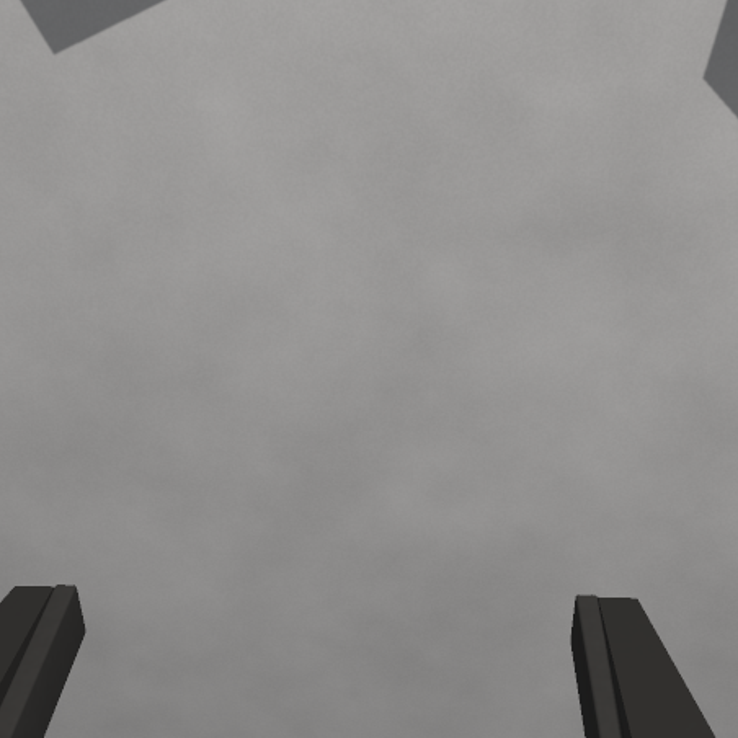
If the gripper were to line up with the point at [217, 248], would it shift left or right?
left
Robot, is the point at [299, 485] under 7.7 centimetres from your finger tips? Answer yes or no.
no
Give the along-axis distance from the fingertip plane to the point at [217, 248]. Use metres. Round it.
0.15 metres
